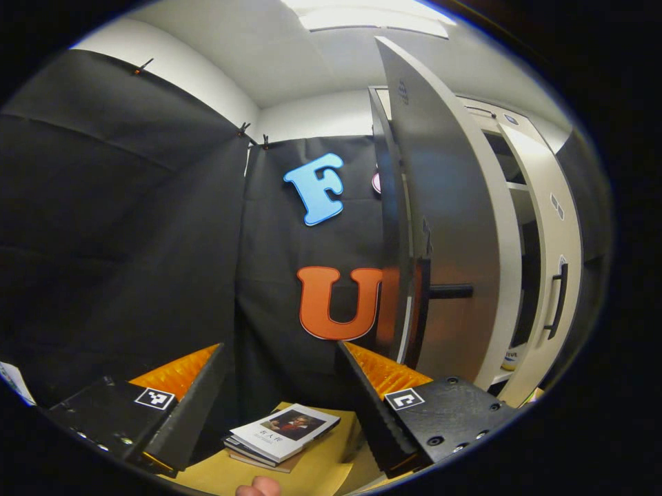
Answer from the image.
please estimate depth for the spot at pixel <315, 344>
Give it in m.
0.748m.

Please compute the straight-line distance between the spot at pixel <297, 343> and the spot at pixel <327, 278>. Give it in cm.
30.4cm.

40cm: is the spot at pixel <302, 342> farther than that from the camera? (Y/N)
Y.

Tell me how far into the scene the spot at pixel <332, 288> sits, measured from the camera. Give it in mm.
791mm.

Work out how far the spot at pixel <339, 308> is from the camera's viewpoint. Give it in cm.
77.7cm.

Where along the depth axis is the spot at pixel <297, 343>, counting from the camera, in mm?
758mm.

